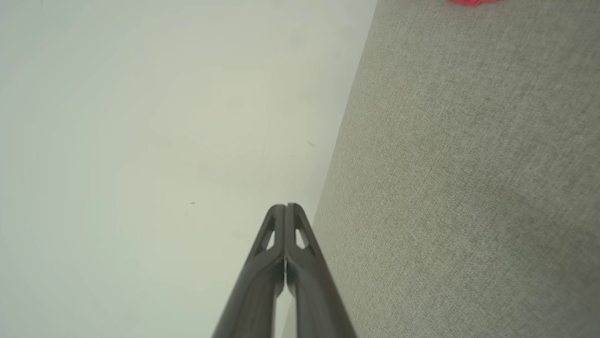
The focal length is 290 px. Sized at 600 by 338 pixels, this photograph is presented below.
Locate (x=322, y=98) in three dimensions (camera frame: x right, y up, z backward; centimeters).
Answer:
(4.3, 13.6, -57.9)

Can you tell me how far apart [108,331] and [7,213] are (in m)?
0.358

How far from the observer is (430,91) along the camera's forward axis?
23.6 cm

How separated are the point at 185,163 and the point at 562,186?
57.4 cm

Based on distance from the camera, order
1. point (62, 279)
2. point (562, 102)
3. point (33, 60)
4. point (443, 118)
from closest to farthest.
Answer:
point (562, 102) → point (443, 118) → point (33, 60) → point (62, 279)

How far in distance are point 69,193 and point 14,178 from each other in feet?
0.304

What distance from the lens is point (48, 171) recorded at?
1.682ft

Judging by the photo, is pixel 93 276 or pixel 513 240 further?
pixel 93 276

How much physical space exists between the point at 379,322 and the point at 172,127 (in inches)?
19.74

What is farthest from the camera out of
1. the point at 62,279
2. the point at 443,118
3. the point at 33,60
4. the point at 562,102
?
the point at 62,279

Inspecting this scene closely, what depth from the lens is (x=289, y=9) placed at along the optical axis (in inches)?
20.64

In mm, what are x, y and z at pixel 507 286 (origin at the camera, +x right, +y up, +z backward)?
(105, -59, -137)

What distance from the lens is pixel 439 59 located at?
0.231 meters

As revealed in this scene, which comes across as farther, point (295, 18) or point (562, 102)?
point (295, 18)

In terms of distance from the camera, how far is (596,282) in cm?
10.4

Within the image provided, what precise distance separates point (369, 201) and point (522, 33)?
181 millimetres

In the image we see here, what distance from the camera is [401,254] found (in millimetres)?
225

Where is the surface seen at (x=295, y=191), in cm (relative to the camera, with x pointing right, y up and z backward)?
(-1.2, -4.9, -63.8)

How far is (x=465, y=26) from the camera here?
208mm

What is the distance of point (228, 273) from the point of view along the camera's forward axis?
2.199ft

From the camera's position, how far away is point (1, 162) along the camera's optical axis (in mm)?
487

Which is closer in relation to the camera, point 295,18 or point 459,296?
point 459,296

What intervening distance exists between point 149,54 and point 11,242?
18.67 inches
